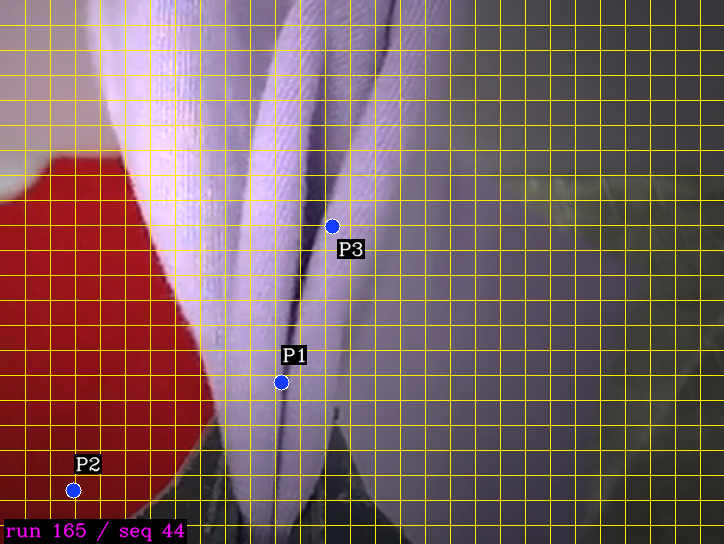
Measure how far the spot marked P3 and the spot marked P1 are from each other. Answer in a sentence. distance from the spot marked P3 to the spot marked P1 is roughly 0.8 inches
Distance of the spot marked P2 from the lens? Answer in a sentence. By my estimate, the spot marked P2 is 12.1 inches from the camera.
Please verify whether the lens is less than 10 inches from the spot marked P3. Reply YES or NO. YES.
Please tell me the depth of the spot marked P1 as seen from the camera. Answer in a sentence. From the viewpoint of this photo, the spot marked P1 is 4.3 inches away.
